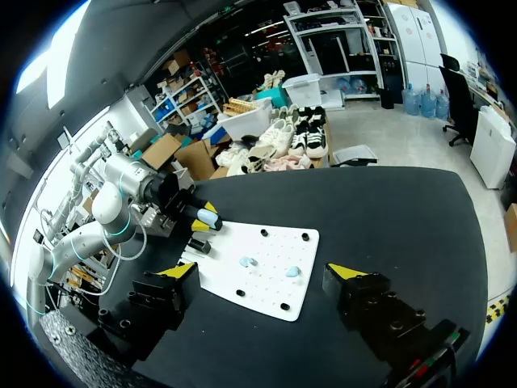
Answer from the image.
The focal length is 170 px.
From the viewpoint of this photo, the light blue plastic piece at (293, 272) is 22.1 cm away.
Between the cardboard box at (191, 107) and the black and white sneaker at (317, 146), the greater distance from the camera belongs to the cardboard box.
